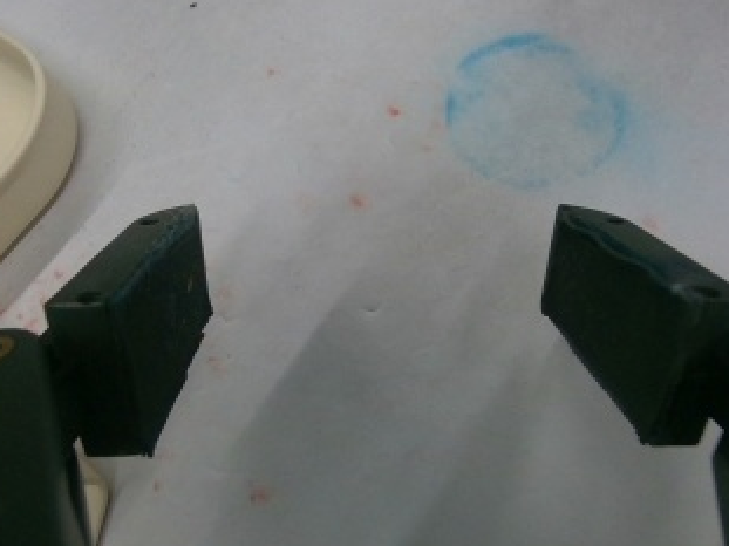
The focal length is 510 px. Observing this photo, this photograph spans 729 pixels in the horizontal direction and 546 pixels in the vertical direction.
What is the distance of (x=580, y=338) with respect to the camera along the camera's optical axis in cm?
9.3

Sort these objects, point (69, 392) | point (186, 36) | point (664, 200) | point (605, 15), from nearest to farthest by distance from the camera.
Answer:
point (69, 392) → point (664, 200) → point (605, 15) → point (186, 36)

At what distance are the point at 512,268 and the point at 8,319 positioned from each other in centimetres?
13.6

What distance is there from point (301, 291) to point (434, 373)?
39 millimetres

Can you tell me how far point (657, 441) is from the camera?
78 mm

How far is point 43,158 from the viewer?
0.139 metres

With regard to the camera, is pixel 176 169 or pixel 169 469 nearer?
pixel 169 469

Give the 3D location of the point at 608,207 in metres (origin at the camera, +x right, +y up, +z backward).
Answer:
(0.059, 0.016, -0.125)

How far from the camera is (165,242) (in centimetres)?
9.1

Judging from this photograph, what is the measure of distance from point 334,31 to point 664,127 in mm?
97

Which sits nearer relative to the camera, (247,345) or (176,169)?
(247,345)

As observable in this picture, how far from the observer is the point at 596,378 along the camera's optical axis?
9.0 centimetres

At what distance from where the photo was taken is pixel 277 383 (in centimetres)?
12.2

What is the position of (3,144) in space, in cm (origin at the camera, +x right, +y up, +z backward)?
(-11.5, 4.1, -15.7)

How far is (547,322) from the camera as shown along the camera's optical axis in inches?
4.65

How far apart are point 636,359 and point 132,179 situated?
13.7 centimetres

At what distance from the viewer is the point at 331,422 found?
11.7 cm
